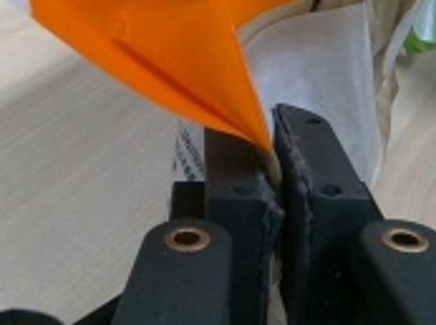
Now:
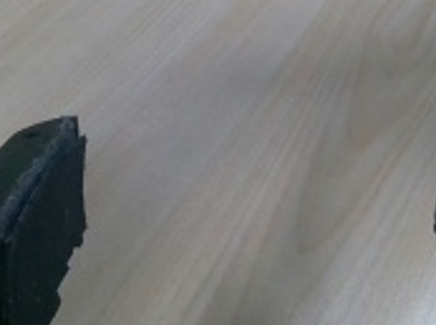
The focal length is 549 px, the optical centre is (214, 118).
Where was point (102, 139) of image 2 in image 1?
hidden
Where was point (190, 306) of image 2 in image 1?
out of view
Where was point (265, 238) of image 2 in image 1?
out of view
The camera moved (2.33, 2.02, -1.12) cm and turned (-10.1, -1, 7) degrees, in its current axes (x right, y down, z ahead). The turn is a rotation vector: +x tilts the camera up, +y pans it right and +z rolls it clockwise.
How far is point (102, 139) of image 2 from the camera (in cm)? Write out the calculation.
Same point in image 1: hidden, so can't triangulate
Estimated depth ≈ 17.4 cm
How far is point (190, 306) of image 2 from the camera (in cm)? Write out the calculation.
Same point in image 1: out of view, so can't triangulate
Estimated depth ≈ 14.6 cm
